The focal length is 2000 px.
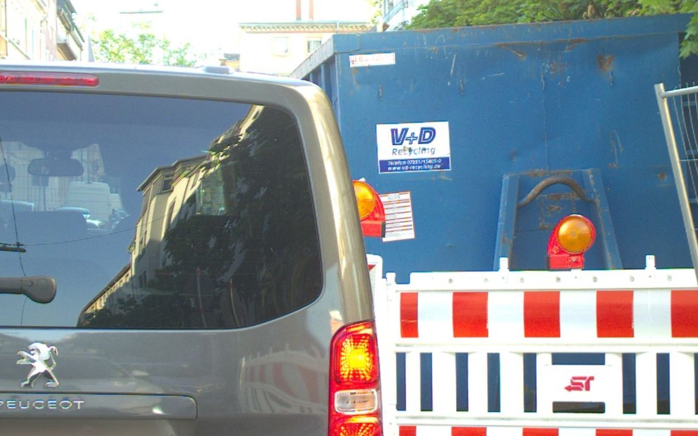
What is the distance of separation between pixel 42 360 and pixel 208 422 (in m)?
0.43

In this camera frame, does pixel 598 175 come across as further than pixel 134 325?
Yes

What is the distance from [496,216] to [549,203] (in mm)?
357

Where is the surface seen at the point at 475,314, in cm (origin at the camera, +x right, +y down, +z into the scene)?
(69, 52, 1090)

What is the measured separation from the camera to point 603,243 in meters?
12.3

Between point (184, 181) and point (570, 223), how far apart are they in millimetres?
7481

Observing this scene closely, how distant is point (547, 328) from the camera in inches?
425

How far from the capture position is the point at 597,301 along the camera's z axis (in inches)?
421

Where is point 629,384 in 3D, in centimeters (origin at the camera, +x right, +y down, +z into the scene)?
(172, 101, 1227)

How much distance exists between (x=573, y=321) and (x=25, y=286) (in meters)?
6.21

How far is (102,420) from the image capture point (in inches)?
193

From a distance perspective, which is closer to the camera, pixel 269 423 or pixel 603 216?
pixel 269 423

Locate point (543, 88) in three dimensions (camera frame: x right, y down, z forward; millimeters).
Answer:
(1192, -790, 12303)

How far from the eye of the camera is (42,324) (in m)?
4.93

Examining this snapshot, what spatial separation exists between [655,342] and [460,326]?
1.06 m

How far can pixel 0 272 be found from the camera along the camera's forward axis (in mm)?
4930

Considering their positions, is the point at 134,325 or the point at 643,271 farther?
the point at 643,271

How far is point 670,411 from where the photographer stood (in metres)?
12.3

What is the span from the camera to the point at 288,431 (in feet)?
16.6

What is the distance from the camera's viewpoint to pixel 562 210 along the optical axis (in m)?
12.3

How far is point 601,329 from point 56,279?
6.19 metres
